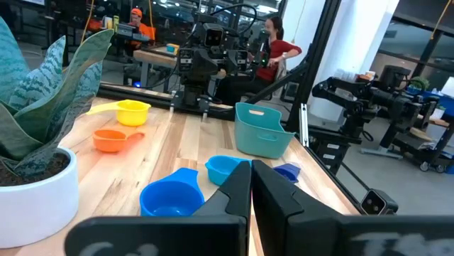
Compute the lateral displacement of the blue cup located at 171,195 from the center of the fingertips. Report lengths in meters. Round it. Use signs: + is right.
-0.09
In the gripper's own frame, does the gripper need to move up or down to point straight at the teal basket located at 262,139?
down
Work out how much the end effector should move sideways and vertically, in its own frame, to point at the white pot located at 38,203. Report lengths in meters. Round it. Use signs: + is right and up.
-0.21, -0.10
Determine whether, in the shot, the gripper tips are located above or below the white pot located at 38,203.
above
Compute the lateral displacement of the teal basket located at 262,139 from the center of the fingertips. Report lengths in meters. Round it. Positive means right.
+0.07
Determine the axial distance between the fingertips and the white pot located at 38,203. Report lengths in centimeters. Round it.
10
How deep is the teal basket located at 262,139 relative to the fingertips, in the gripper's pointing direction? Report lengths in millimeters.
402
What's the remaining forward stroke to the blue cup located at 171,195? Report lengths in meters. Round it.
0.18
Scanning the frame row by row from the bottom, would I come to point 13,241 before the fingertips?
yes
